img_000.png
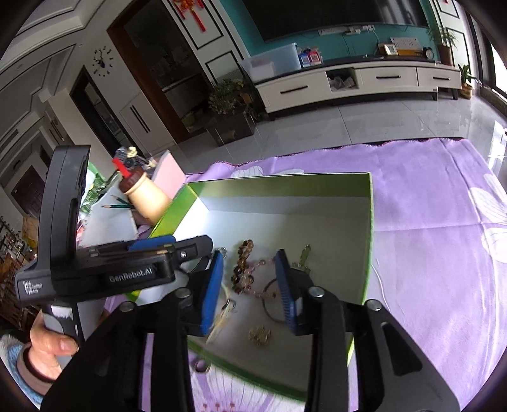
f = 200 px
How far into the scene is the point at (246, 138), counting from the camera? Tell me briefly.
I'd estimate 1.652 m.
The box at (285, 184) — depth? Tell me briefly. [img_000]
Roughly 0.230 m from the viewpoint.
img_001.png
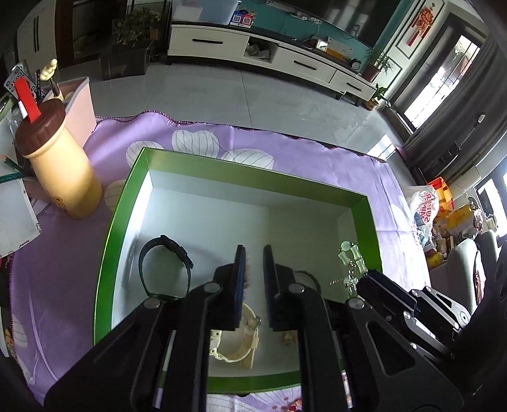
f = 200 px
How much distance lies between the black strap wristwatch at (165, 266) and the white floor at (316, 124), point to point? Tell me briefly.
Looks like 1.396 m.
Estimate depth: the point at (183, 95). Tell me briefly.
Its depth is about 1.046 m.
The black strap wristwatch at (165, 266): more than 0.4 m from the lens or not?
no
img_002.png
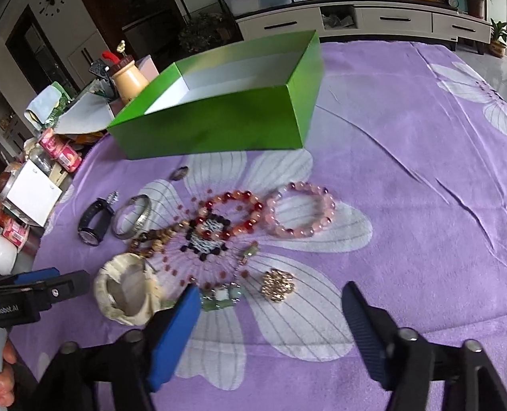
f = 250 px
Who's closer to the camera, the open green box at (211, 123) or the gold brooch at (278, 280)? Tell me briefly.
The closer one is the gold brooch.
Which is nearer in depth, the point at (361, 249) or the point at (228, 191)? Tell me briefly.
The point at (361, 249) is in front.
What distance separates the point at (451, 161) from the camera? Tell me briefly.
Looks like 0.176 m.
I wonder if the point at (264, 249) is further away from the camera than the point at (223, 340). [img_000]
yes
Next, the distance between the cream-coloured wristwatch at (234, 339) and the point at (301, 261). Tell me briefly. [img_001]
Approximately 0.128 m.
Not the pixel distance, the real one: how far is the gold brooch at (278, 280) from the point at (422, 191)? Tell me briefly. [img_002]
Just about 0.141 m.
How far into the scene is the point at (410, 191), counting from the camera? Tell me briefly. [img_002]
I'd say 0.175 m.
